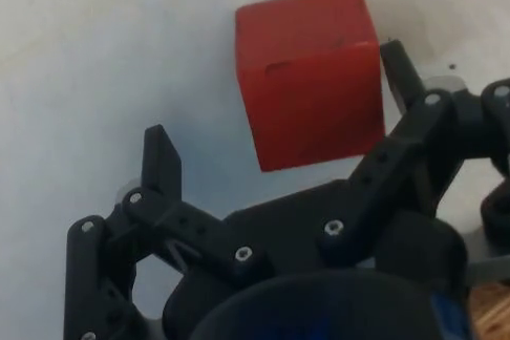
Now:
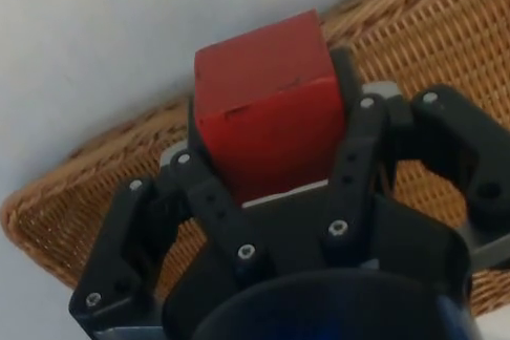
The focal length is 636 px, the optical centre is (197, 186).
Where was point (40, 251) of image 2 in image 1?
out of view
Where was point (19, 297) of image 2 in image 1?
out of view
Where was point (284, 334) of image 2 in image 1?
on the gripper
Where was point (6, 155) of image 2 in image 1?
out of view
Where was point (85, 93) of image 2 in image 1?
hidden
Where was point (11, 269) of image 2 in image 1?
out of view
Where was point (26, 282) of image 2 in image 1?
out of view
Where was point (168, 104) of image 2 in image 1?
out of view
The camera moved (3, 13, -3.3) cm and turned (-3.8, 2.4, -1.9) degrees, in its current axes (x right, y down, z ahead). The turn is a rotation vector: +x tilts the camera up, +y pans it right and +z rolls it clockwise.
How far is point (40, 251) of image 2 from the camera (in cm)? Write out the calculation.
Match in image 1: out of view, so can't triangulate
Depth ≈ 47.1 cm
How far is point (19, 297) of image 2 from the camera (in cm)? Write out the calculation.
Match in image 1: out of view, so can't triangulate
Depth ≈ 62.0 cm
